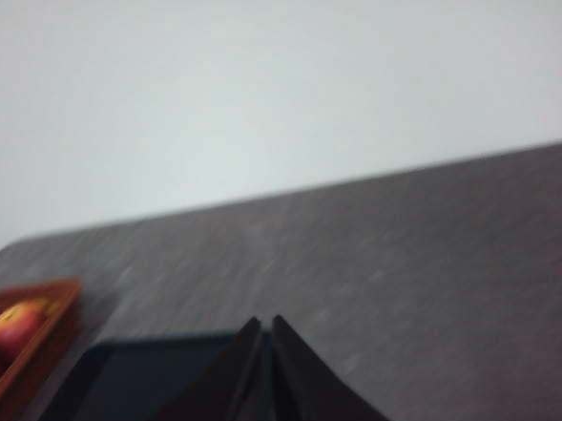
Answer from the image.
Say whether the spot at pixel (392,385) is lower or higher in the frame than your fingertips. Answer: Lower.
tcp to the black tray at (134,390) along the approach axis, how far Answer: 27.2 cm.
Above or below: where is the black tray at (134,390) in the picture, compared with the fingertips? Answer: Below.
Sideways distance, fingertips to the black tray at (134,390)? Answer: Left 14.3 cm.
